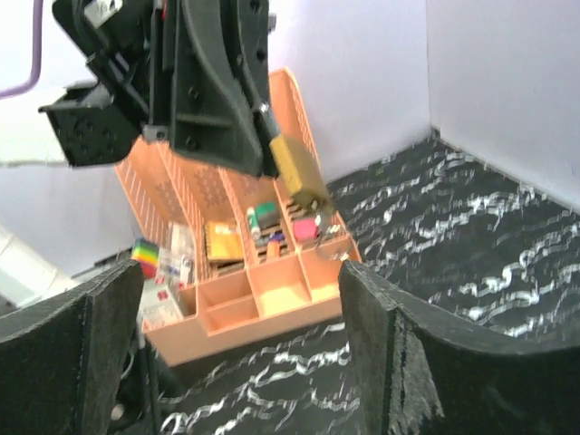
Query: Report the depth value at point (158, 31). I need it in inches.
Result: 9.0 in.
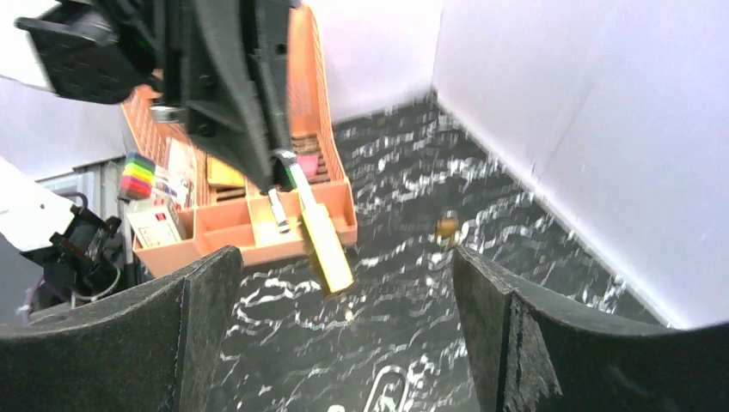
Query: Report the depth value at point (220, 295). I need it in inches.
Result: 4.9 in.
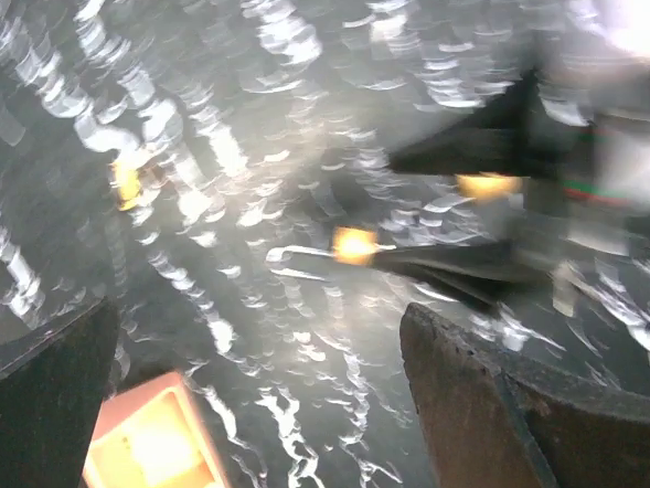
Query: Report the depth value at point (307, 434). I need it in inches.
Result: 15.7 in.
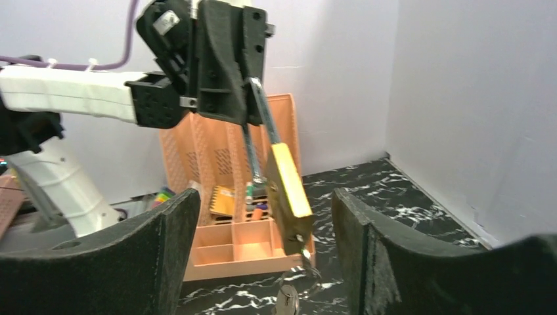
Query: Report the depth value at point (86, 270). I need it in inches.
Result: 2.4 in.
